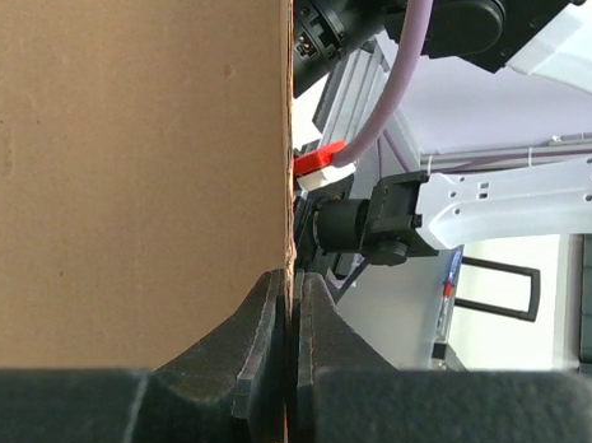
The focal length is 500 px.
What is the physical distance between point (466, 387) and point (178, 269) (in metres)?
0.158

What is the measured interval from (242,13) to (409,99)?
65.6 cm

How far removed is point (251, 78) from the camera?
18.2 cm

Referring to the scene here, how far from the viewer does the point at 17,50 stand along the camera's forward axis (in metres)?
0.185

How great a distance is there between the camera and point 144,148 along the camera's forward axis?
182mm

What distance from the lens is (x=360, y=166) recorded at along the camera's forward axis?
686mm

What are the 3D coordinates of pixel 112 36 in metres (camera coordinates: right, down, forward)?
(-0.067, -0.067, 0.183)

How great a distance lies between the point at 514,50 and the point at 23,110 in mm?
228

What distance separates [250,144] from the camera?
0.181 meters

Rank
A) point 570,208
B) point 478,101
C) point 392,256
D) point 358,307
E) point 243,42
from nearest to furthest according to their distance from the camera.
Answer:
point 243,42, point 570,208, point 392,256, point 358,307, point 478,101

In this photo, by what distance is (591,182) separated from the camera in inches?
15.04

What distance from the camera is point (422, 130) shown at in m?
0.843

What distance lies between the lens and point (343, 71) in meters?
0.652

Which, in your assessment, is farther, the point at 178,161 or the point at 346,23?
the point at 346,23

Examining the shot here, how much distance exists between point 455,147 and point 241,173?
2.448 ft

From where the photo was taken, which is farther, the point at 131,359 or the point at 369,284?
the point at 369,284

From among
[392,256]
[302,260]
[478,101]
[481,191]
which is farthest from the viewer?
[478,101]

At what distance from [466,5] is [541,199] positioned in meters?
0.239

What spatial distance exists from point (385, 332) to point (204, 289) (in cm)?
61.3

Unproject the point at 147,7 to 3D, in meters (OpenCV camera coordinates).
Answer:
(-0.054, -0.078, 0.183)

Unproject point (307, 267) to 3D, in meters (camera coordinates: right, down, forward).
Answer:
(0.013, 0.052, 0.562)

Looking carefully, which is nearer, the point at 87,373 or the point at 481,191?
the point at 87,373

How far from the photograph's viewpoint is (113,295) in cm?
18.3
